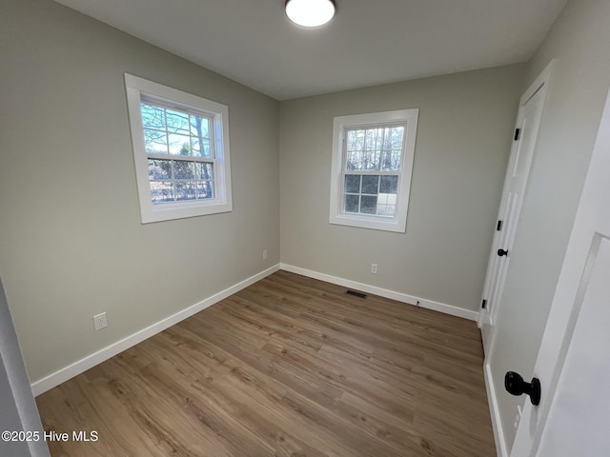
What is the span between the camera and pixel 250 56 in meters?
2.10

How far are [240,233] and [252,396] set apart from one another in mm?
1811

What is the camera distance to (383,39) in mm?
1783

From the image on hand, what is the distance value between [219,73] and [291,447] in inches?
122

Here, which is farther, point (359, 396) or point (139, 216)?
point (139, 216)

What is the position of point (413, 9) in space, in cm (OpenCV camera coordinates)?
(65, -132, 147)

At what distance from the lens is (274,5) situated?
1.47 metres

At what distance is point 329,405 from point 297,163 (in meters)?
2.71

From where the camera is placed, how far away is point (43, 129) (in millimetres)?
1501

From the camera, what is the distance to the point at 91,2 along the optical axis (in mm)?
1484

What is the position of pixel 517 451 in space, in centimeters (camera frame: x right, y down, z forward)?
(60, 63, 69)

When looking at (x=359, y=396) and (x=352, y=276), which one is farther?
(x=352, y=276)

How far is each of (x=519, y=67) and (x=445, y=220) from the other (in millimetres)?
1411

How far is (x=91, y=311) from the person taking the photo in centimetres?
183

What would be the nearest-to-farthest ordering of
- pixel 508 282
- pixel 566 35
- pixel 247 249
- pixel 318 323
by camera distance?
pixel 566 35, pixel 508 282, pixel 318 323, pixel 247 249

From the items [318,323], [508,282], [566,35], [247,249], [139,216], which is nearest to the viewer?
[566,35]

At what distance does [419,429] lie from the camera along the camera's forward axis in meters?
1.45

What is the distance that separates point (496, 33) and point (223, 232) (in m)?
2.88

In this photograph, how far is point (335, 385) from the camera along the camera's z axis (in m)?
1.75

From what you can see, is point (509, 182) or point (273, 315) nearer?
point (509, 182)

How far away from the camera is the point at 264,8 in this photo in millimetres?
1495

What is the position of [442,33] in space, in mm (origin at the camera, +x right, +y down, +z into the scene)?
(955, -1352, 1693)

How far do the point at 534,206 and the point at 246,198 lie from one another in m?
2.63
